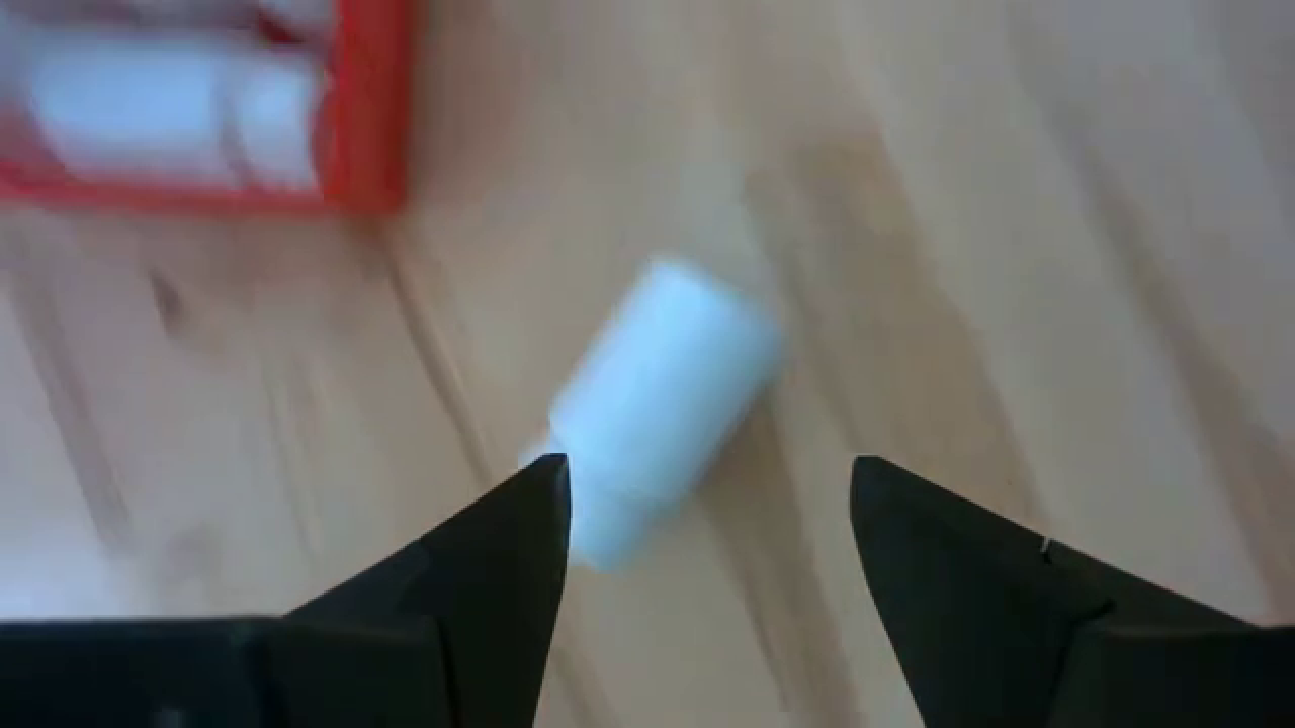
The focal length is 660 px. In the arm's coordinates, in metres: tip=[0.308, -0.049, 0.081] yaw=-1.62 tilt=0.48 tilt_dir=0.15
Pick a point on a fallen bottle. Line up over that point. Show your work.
Fallen bottle: at (658, 407)
Spot straight below the gripper: (718, 470)
Offset right in the picture: about -0.014 m
Offset up in the picture: about 0.016 m
Picture right, in the arm's axes = (cos(yaw), sin(yaw)) = (cos(-1.62), sin(-1.62)) = (-0.049, -0.999)
Picture up, in the arm's axes = (-sin(yaw), cos(yaw)) = (0.999, -0.049)
Move = offset right * picture right + offset up * picture up = -0.014 * (-0.049, -0.999) + 0.016 * (0.999, -0.049) = (0.017, 0.013) m
Goal = tip + move = (0.308, -0.049) + (0.017, 0.013) = (0.325, -0.036) m
Distance to move = sqrt(0.017^2 + 0.013^2) = 0.021 m
Already lined up (within 0.02 m)? 0.021 >= 0.02, so no
